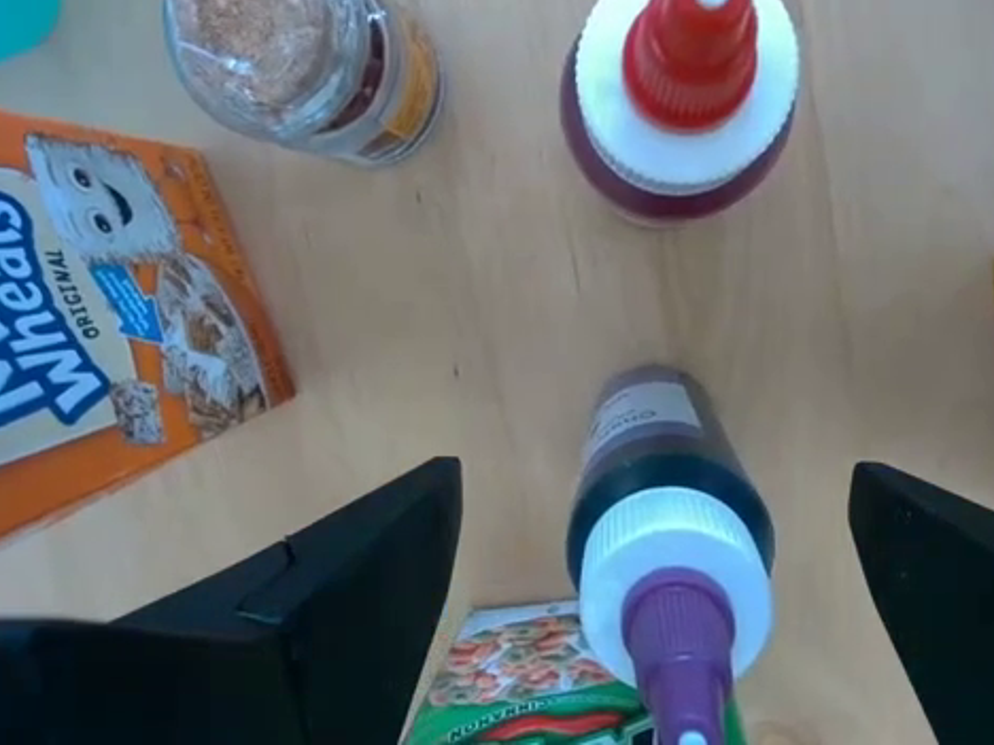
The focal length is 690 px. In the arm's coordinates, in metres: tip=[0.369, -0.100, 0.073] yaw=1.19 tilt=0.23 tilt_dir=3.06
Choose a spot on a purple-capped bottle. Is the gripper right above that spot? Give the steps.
Purple-capped bottle: pixel (670, 542)
Where the gripper would land: (654, 489)
Gap right in the image ≈ 0.002 m
Gap up in the image ≈ -0.002 m
Image right, in the arm's axes = (cos(yaw), sin(yaw)) = (cos(1.19), sin(1.19)) = (0.372, 0.928)
Image up, in the arm's axes = (-sin(yaw), cos(yaw)) = (-0.928, 0.372)
Move = gap right × image right + gap up × image up = 0.002 × (0.372, 0.928) + (-0.002) × (-0.928, 0.372) = (0.003, 0.001) m
Goal = tip + move = (0.369, -0.100) + (0.003, 0.001) = (0.372, -0.099) m
Length of the move = √(0.003² + 0.001²) = 0.003 m
Lined up (within 0.02 m)? 0.003 < 0.02, so yes
